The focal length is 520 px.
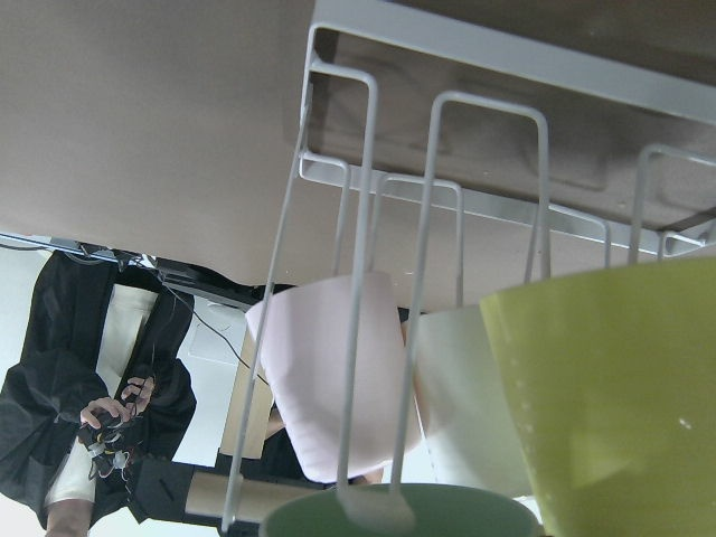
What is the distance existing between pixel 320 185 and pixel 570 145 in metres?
0.153

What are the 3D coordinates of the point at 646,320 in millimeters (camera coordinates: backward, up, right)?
(-133, -13, 74)

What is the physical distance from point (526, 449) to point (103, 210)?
431 mm

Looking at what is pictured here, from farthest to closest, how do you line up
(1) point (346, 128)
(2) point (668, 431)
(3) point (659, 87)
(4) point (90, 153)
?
(4) point (90, 153) → (1) point (346, 128) → (3) point (659, 87) → (2) point (668, 431)

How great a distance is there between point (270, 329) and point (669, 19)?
18.4 cm

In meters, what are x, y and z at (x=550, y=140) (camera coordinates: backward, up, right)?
(-0.235, 0.059, 0.087)

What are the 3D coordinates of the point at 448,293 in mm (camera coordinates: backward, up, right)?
(-562, -24, 97)

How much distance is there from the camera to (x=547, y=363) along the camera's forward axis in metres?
0.150

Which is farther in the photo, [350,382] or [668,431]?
[350,382]

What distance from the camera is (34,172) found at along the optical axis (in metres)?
0.399

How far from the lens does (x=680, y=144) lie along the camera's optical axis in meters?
0.219

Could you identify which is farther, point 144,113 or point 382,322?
point 144,113

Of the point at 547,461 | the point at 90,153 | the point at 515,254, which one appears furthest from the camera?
the point at 515,254

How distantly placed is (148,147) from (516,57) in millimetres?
233

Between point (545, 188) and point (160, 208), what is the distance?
342 mm

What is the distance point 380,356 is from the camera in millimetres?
230

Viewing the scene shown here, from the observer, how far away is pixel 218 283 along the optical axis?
0.670m

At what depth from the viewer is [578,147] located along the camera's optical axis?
9.32 inches

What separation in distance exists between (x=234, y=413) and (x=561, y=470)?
112.6cm

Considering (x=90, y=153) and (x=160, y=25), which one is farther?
(x=90, y=153)

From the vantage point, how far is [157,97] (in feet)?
0.846

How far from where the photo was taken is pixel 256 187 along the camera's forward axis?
353mm

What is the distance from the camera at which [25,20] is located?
0.213 meters
